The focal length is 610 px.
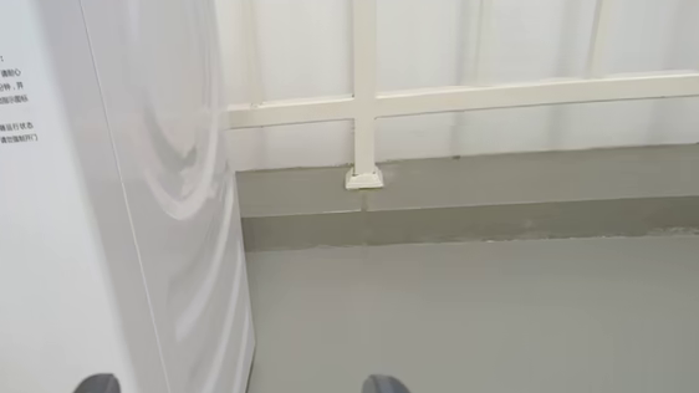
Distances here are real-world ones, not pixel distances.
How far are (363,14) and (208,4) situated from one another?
19.19 inches

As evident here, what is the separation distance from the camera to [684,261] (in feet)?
3.419

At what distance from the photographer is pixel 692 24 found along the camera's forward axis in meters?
1.163

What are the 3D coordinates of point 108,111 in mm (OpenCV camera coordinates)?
(-140, -51, 350)

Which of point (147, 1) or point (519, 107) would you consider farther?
point (519, 107)

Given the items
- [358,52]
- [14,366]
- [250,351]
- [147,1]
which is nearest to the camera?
[14,366]

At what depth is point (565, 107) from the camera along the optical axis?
1.255m

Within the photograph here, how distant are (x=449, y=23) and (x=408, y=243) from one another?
0.374m

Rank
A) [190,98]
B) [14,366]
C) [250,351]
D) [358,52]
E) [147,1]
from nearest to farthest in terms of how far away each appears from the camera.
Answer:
[14,366]
[147,1]
[190,98]
[250,351]
[358,52]

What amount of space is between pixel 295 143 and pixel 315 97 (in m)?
0.132

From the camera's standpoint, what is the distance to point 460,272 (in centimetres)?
103.7

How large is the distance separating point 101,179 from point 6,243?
2.70 inches

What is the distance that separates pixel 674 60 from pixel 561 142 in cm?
21.5

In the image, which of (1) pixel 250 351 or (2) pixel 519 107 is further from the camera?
(2) pixel 519 107

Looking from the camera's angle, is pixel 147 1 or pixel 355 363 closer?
pixel 147 1

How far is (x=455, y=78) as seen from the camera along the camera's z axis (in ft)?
3.793

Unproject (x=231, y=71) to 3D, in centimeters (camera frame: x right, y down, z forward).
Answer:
(-20.3, -21.6, 108.1)

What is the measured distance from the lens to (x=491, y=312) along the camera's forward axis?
3.053ft

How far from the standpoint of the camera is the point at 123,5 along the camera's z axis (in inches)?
14.81

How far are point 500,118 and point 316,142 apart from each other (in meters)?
0.345

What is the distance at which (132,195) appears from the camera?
37.7 centimetres

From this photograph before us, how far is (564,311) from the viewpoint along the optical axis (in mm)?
925

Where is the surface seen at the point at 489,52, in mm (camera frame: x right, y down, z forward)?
(230, -238, 1150)
